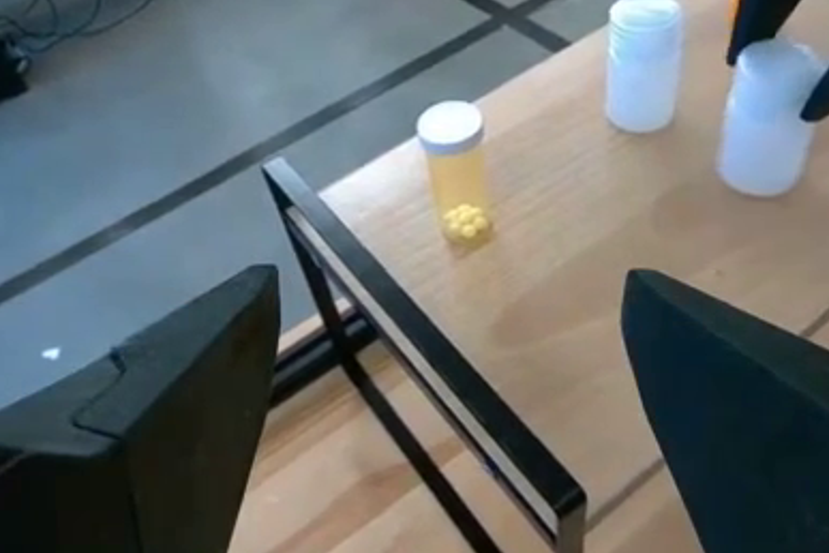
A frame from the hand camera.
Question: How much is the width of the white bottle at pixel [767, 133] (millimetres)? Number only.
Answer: 36

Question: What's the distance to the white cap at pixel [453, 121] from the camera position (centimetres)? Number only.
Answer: 28.2

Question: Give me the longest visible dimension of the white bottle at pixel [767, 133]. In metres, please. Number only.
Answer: 0.068

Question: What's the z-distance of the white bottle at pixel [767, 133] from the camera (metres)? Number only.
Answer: 0.284

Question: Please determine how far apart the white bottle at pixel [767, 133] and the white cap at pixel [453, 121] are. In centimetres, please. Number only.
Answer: 13.0

